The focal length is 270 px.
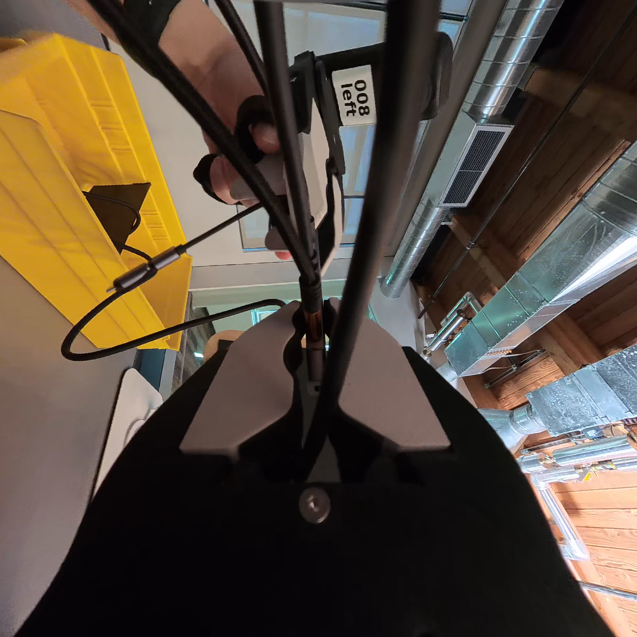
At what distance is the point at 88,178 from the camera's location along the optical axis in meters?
0.367

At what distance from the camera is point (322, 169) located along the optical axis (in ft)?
0.501

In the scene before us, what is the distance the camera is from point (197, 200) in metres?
2.903

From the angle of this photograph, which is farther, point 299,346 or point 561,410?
point 561,410

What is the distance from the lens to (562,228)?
1.598 m

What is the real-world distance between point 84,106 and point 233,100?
0.863 ft

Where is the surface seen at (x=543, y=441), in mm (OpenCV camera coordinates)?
(2154, 1178, 2562)

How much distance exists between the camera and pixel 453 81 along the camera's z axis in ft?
8.070

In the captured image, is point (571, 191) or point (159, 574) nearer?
point (159, 574)

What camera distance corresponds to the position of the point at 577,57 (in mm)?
1981

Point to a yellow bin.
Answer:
[69, 172]

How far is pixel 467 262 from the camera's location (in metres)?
3.296

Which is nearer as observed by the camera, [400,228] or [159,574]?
[159,574]

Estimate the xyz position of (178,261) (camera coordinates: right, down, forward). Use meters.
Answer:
(-0.259, -0.105, 0.494)

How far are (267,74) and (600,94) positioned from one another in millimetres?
2787

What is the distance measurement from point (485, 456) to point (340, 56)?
0.253m

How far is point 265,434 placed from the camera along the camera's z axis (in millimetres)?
67

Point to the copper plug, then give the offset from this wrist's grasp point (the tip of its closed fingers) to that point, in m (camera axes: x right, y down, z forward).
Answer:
(313,320), offset (0.000, 0.008, -0.039)

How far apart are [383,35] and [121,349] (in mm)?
3146
